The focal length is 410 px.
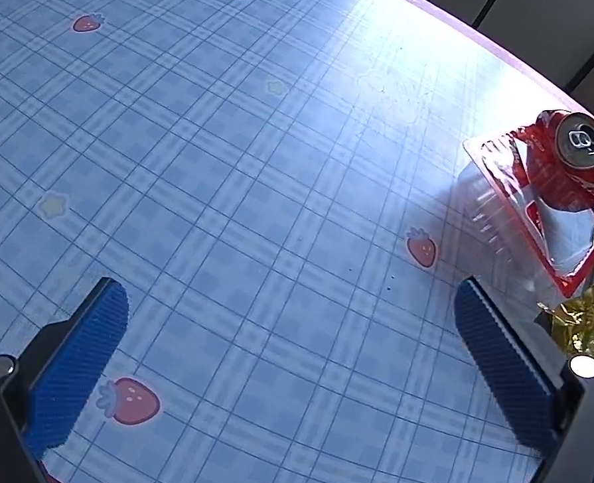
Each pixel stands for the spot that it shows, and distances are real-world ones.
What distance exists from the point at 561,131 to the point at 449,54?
0.209 metres

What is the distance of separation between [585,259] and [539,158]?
10.2 centimetres

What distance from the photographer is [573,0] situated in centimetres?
95.6

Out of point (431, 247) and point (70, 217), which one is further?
point (431, 247)

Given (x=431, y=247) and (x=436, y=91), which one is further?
(x=436, y=91)

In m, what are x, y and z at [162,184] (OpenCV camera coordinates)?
(-0.082, -0.033, 0.239)

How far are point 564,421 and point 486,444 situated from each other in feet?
0.666

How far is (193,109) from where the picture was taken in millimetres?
273

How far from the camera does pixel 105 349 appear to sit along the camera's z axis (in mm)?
98

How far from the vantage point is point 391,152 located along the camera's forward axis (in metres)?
0.315

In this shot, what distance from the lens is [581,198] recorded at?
0.301 meters

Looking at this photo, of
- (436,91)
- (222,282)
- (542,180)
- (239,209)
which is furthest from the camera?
(436,91)

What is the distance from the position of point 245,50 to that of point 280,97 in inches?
2.33

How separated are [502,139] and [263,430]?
0.899 feet

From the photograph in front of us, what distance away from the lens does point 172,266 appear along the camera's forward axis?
220 millimetres

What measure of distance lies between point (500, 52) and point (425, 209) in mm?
370

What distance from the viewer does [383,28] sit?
40.9cm

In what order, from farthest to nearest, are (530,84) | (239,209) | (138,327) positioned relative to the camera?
(530,84), (239,209), (138,327)

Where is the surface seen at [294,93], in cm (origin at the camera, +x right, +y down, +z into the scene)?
(-0.2, -11.8, 31.1)

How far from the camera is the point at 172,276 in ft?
0.711

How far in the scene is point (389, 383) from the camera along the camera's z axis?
228mm

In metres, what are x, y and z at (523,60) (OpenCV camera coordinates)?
(0.841, -0.626, 1.219)

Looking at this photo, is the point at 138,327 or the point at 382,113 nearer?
the point at 138,327
